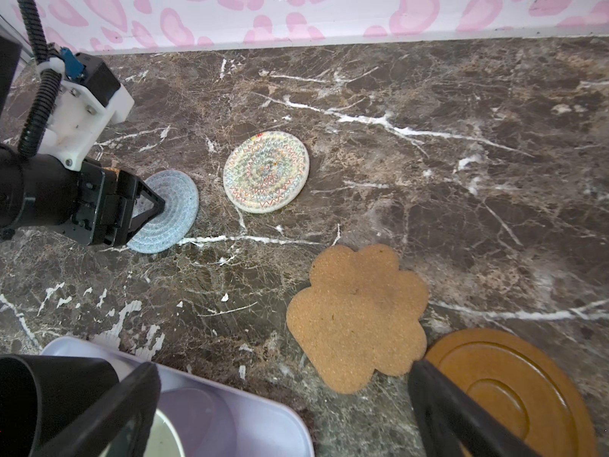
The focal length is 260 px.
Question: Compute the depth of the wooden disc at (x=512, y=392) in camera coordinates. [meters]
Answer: 0.204

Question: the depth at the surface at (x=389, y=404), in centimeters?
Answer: 21.7

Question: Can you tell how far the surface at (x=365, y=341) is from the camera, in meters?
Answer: 0.229

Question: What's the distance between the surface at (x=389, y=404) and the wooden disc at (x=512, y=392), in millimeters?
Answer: 88

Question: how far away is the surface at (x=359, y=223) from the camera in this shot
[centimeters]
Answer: 27.1

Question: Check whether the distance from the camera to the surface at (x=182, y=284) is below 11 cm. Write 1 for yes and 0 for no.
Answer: 0

